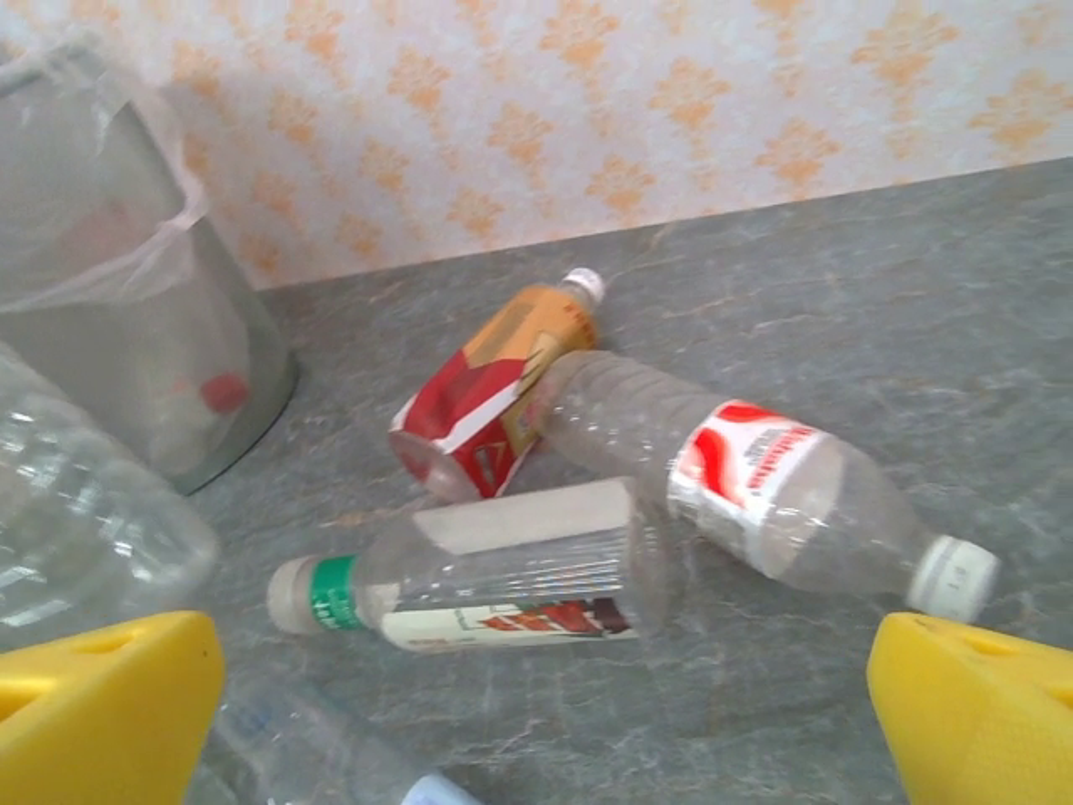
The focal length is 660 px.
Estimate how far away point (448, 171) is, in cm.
59.4
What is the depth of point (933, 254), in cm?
42.2
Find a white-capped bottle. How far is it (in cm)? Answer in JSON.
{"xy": [792, 498], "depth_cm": 26.2}
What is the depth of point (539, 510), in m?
0.287
